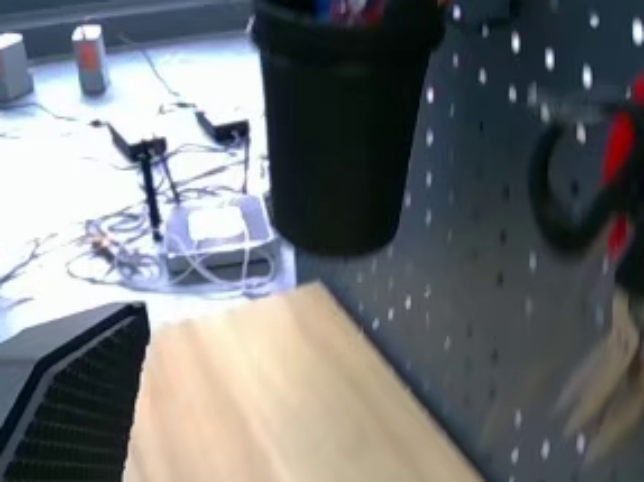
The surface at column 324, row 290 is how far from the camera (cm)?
68.1 cm.
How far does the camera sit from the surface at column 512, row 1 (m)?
0.348 m.
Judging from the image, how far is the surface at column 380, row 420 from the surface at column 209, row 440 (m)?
0.105 m.
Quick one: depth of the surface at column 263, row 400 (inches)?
22.6 in.
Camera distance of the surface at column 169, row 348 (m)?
0.630 m.
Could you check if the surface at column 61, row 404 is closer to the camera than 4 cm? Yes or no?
No.
